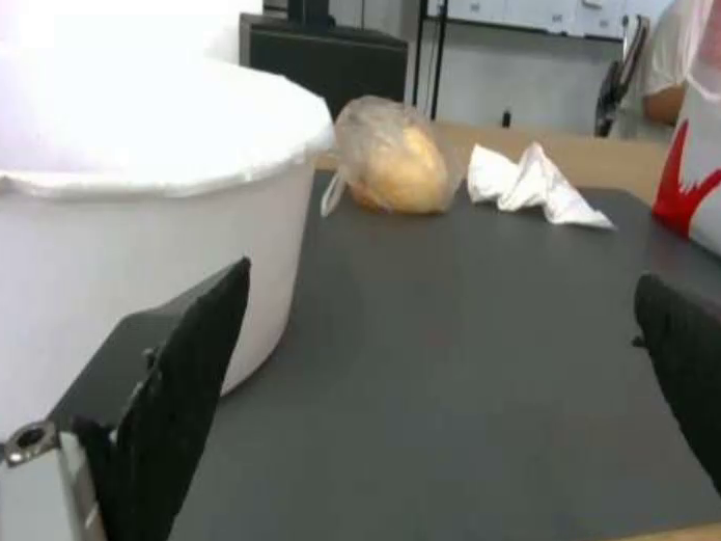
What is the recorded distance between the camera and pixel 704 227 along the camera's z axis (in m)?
0.45

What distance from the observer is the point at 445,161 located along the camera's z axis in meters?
0.46

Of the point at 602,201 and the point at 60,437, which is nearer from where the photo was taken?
the point at 60,437

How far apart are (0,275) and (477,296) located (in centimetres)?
26.4

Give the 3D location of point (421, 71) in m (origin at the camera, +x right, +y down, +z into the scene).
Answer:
(0.357, -0.859, 2.908)

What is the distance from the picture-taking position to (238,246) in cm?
20.4

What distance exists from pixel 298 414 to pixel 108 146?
207 millimetres

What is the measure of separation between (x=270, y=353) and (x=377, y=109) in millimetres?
236

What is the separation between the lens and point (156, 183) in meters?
0.17

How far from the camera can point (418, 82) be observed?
115.50 inches

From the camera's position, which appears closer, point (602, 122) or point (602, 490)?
point (602, 490)

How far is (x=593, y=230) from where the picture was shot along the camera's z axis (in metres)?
0.47

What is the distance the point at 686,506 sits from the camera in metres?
0.21

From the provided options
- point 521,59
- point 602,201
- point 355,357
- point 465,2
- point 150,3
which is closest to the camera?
point 355,357

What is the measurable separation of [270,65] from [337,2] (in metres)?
2.59

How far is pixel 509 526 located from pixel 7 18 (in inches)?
31.65

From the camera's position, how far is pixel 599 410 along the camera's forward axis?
0.26m

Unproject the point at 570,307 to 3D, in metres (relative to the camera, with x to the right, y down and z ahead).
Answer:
(0.148, 0.020, 0.343)

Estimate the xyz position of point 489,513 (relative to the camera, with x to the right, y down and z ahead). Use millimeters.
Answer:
(53, 75, 200)

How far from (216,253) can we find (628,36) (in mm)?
2560

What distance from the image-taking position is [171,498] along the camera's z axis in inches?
3.72

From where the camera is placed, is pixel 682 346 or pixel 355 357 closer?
pixel 682 346

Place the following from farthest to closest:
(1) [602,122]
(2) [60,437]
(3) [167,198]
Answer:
(1) [602,122], (3) [167,198], (2) [60,437]
